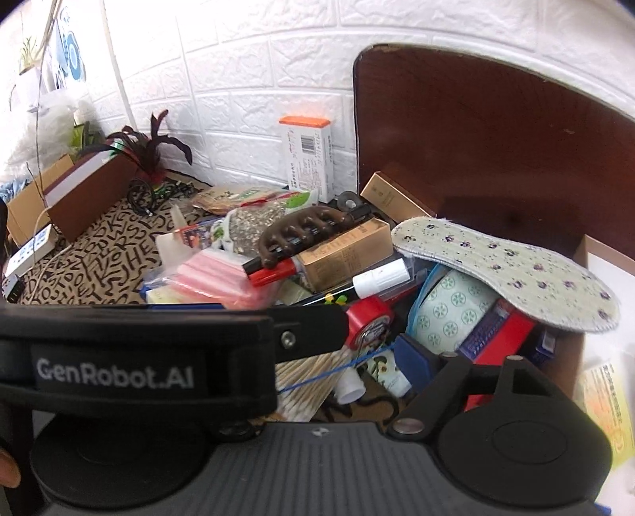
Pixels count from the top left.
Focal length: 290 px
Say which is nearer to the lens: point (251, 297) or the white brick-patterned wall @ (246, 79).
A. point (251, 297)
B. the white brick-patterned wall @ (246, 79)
A

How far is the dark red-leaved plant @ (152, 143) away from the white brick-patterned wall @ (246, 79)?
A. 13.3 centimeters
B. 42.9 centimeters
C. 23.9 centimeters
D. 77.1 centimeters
C

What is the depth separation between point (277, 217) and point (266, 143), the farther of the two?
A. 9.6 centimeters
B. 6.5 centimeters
A

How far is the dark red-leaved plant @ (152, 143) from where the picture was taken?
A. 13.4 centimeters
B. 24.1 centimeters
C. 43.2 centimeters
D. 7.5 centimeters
C

